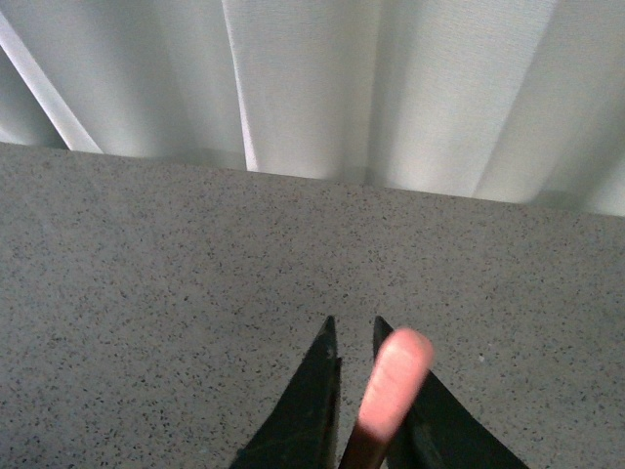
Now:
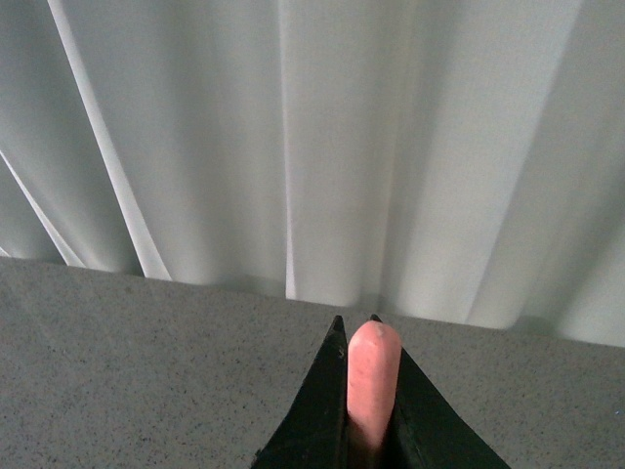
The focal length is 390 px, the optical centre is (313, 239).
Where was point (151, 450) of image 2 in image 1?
[66, 352]
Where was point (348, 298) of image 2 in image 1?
[324, 170]
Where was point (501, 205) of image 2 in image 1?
out of view
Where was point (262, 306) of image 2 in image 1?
[215, 180]
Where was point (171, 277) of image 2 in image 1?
[102, 150]
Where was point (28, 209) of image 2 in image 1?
out of view
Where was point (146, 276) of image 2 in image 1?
[70, 148]
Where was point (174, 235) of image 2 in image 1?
[85, 83]
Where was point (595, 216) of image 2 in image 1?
out of view
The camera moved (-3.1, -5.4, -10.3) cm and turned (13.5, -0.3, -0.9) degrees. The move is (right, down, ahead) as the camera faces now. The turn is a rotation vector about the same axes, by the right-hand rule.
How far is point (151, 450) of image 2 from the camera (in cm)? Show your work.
Same point in image 1: (66, 352)
Lens distortion: small
Corrected for the turn = (66, 352) rotated by (-13.5, 0.3, 0.9) degrees = (41, 456)
Disparity in x = 41 - 151 = -110 px
Pixels from centre = 41 - 313 = -272 px
Depth = (focal length * move right - pixels from centre * move ahead) / disparity = (390 * (-3.1) - (-272) * (-10.3)) / (-110) = (-1209 - 2801.6) / (-110) = -4010.6 / (-110) = 36.5 cm
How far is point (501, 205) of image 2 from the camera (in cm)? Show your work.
Same point in image 1: out of view, so can't triangulate
Depth: about 34.1 cm
